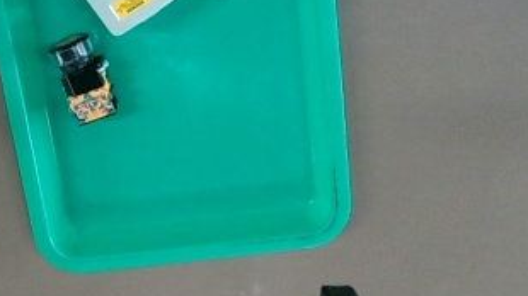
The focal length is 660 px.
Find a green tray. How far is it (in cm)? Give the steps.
Position in the image: (220, 159)
Edges: (2, 76), (338, 34)
Size in pixels = sqrt((338 - 2)^2 + (76 - 34)^2) = 339 px
Physical size ≈ 26.5 cm
Depth = focal length * physical size / size in pixels = 660 * 26.5 / 339 = 51.6 cm
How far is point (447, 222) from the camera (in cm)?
56.5
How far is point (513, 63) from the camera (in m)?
0.532
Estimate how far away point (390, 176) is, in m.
0.557
